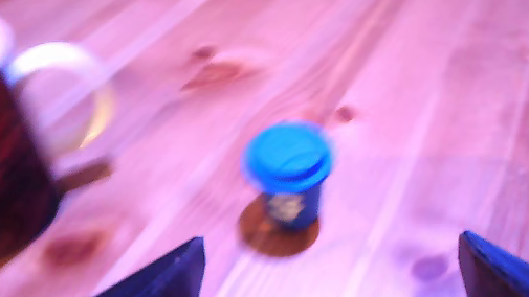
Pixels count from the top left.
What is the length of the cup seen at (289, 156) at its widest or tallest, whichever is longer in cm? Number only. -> 4.5
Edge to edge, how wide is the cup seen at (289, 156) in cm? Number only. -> 3.1
